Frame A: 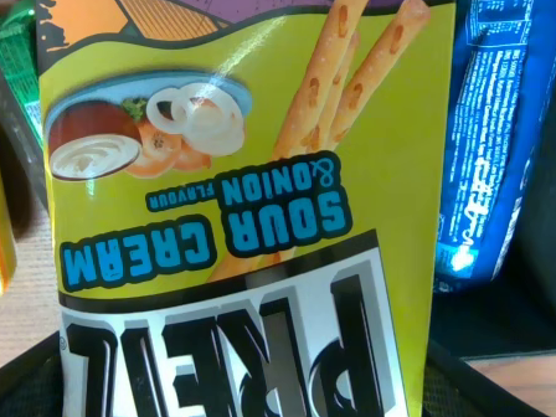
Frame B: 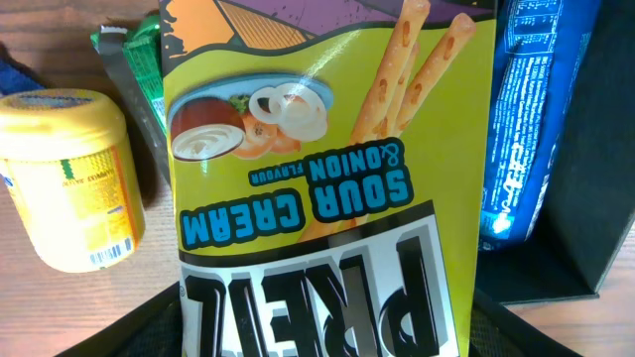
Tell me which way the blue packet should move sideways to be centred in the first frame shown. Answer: Left
